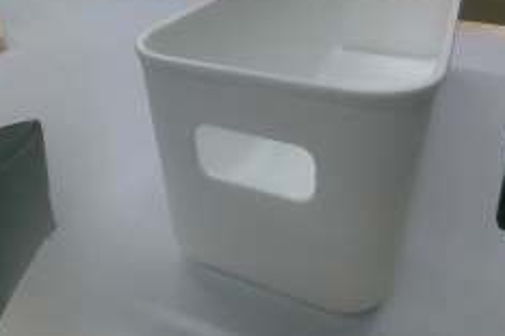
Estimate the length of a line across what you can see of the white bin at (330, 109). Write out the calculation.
True size ~ 8.7 cm
Edge pixels: (140, 55), (425, 130)
Apparent size = sqrt((425 - 140)**2 + (130 - 55)**2) = 295 px
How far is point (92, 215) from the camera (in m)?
0.227
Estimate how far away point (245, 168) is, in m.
0.256
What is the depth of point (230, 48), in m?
0.222
